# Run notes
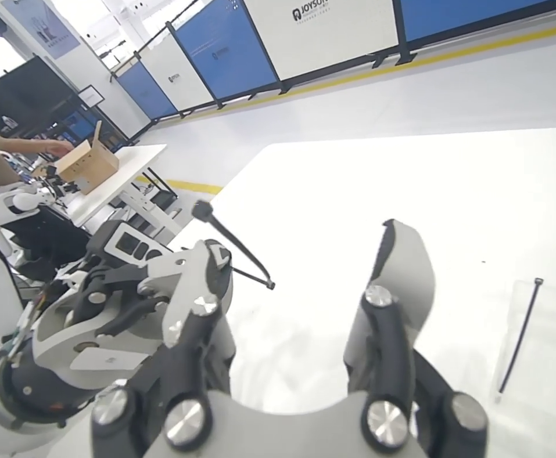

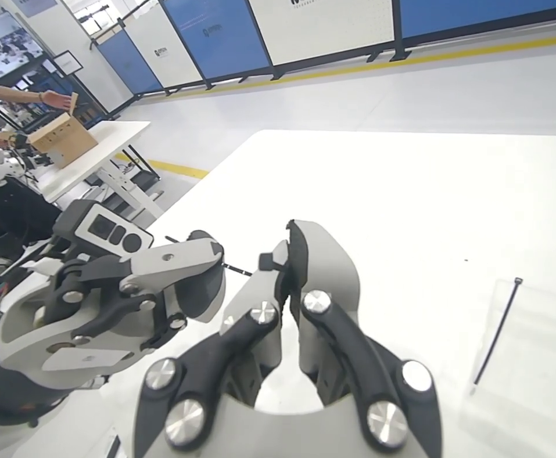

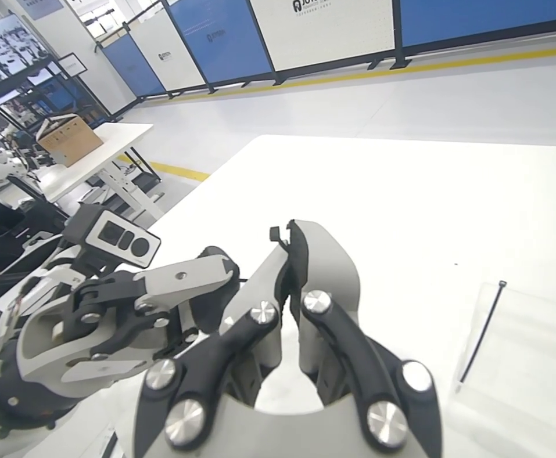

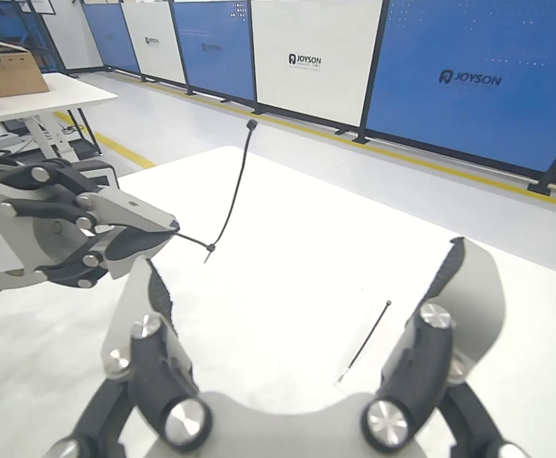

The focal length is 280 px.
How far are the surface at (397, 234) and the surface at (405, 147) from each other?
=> 2.27 m
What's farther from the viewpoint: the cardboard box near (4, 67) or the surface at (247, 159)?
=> the cardboard box near (4, 67)
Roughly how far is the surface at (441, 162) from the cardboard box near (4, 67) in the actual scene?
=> 2.72 m
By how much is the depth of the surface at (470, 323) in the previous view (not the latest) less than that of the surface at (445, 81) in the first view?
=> 1.43 m
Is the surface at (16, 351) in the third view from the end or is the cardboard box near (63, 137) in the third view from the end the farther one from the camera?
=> the cardboard box near (63, 137) in the third view from the end
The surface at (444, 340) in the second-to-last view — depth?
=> 0.23 m
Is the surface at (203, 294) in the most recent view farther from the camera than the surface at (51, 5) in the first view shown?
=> no
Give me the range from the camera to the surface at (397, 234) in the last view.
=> 0.43 m
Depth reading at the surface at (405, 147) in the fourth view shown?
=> 2.34 m
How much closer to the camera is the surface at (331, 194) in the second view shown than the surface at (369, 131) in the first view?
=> 1.30 m
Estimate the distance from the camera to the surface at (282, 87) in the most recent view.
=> 2.84 m
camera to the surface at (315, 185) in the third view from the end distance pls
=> 0.45 m
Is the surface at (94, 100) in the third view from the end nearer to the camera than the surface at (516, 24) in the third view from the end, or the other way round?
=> the surface at (516, 24) in the third view from the end
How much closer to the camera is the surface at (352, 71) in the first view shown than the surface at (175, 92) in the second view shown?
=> 1.92 m
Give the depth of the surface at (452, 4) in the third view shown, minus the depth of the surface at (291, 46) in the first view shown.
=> -0.88 m
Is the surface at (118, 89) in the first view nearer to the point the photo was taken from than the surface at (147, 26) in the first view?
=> no
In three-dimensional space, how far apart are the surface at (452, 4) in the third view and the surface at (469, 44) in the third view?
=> 0.28 m
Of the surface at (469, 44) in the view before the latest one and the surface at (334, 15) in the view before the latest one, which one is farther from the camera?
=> the surface at (334, 15) in the view before the latest one
